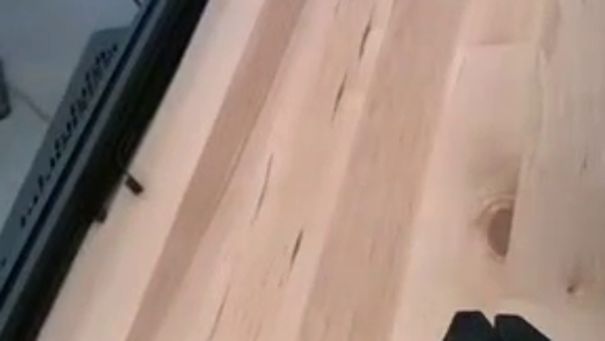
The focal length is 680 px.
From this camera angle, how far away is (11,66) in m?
2.171

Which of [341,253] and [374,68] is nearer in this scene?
[341,253]

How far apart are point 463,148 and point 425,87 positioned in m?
0.047

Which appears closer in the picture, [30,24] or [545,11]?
[545,11]

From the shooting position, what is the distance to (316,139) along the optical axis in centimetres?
36.3

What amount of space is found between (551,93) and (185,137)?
203 millimetres

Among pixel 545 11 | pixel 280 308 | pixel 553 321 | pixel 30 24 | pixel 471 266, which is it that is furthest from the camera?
pixel 30 24

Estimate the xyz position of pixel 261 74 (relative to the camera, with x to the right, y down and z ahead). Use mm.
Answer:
(-21, -54, 408)

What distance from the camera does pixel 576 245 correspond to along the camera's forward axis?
269mm

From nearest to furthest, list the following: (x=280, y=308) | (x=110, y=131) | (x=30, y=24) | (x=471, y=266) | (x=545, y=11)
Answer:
(x=471, y=266) → (x=280, y=308) → (x=545, y=11) → (x=110, y=131) → (x=30, y=24)

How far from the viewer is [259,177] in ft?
1.192

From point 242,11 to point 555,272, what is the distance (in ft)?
0.879

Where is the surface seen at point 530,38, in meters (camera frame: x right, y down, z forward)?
(0.118, -0.069, 0.343)

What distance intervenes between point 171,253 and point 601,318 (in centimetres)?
21.2

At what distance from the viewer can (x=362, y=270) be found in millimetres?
306

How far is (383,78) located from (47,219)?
0.191 m

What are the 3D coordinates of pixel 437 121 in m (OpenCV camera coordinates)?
(0.068, -0.025, 0.337)

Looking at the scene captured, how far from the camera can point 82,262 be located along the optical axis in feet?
1.248

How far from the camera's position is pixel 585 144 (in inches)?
11.61

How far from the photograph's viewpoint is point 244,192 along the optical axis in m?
0.362

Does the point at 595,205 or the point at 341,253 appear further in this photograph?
the point at 341,253

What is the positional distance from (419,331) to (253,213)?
11.2cm

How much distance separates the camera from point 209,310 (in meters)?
0.328
